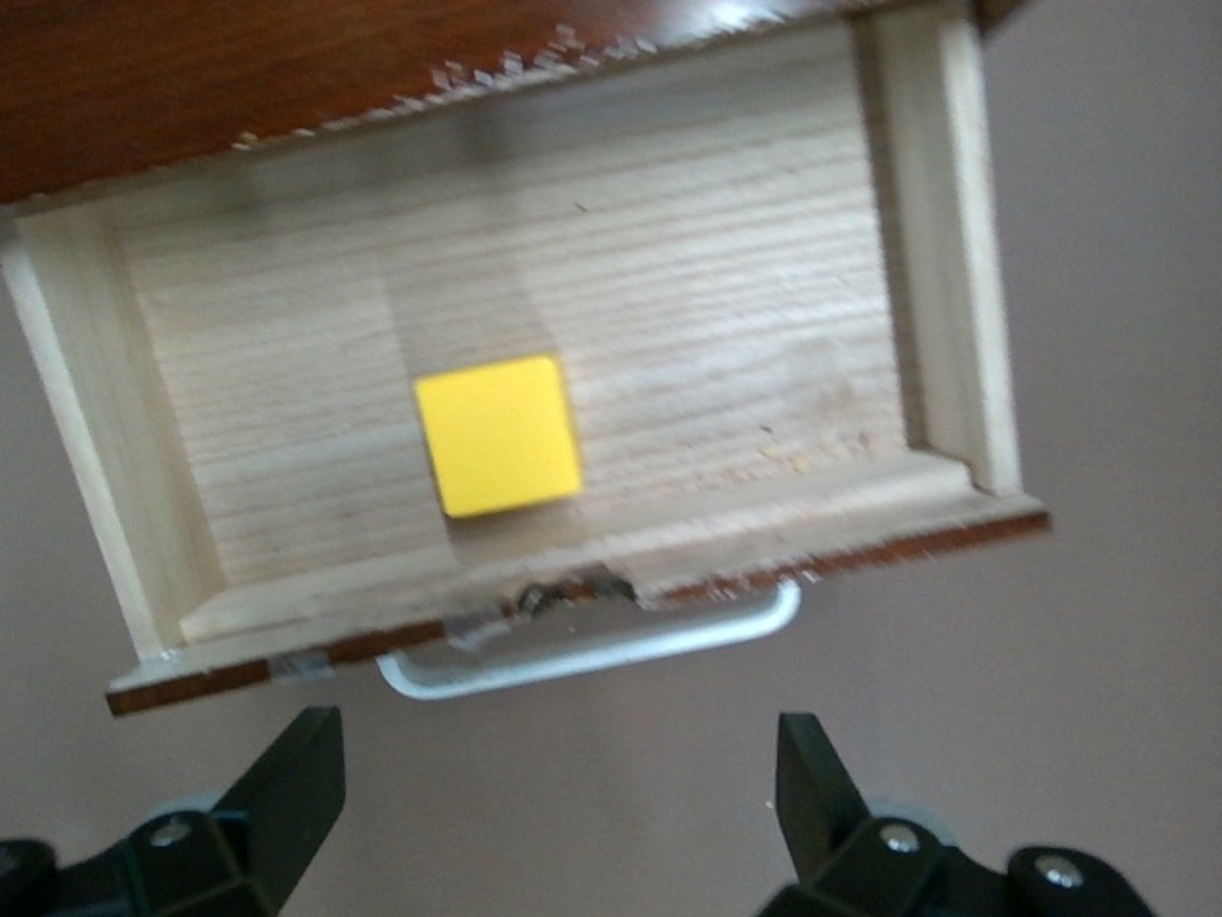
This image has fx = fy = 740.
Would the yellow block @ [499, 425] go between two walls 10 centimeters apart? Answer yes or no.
Yes
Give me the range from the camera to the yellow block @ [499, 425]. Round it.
Around 26 centimeters
